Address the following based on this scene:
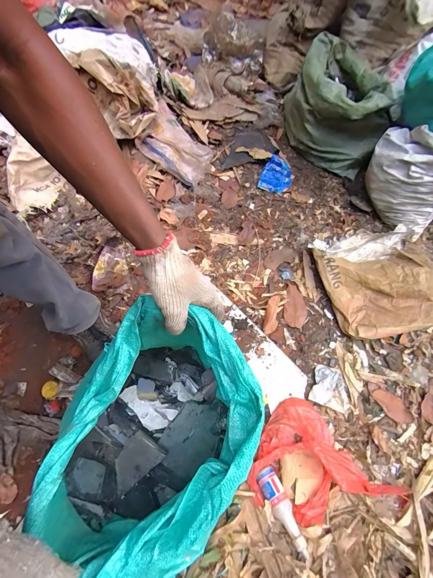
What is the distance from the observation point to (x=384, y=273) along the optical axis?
0.854m

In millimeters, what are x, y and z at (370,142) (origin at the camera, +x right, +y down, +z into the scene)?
(570, -540, 1006)

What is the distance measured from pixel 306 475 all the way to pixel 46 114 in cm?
80.1

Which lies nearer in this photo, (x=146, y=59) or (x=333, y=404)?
(x=333, y=404)

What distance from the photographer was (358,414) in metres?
0.740

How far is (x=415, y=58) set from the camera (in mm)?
935

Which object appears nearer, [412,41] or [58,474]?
[58,474]

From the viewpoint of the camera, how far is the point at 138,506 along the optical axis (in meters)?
0.467

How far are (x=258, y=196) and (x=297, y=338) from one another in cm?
57.8

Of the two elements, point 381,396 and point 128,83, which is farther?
point 128,83

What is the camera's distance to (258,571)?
53.0cm

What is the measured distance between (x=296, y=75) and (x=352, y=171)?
541mm

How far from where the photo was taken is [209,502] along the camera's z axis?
33.9 centimetres

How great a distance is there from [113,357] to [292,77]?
1445mm

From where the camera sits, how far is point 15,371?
71.9 centimetres

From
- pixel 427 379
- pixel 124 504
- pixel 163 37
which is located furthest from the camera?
pixel 163 37

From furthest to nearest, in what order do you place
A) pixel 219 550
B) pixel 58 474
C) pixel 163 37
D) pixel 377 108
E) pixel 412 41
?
pixel 163 37, pixel 412 41, pixel 377 108, pixel 219 550, pixel 58 474

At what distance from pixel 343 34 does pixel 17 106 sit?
1331 millimetres

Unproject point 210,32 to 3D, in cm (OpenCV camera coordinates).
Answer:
(-3.1, -124.3, 132.8)

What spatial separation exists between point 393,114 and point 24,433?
145.7 cm

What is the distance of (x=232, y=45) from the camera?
1.271 m

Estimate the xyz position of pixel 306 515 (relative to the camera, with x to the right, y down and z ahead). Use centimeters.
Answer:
(19.4, 49.0, 58.7)

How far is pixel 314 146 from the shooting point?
3.608 feet
